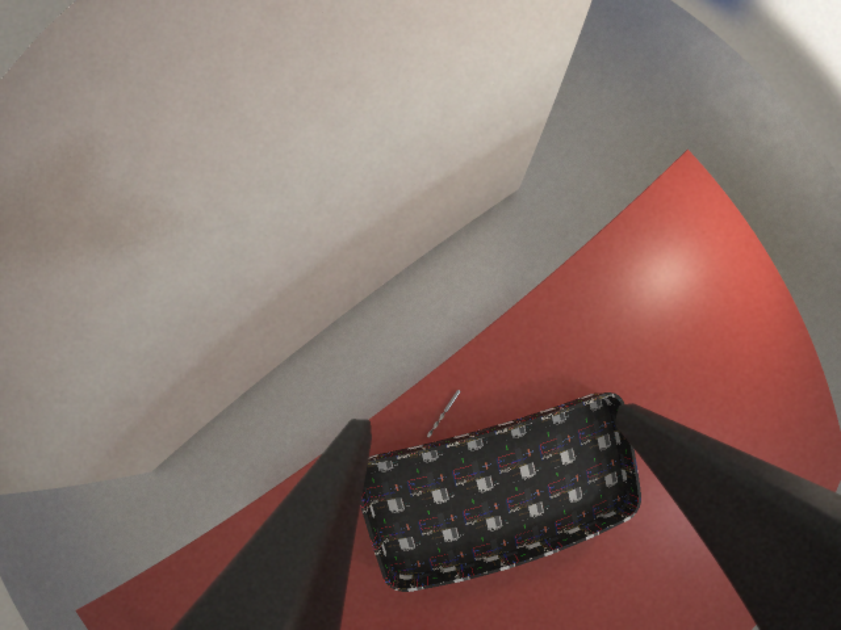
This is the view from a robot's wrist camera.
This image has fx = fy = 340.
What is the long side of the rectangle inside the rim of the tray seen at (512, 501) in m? Approximately 0.316m
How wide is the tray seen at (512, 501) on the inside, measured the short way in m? Approximately 0.162m
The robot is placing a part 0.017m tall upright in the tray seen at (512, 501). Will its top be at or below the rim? Yes
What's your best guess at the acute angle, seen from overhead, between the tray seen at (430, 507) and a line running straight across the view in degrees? Approximately 14°
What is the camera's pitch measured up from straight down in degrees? Approximately 13°
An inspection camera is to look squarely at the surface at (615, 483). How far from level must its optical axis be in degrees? Approximately 88°
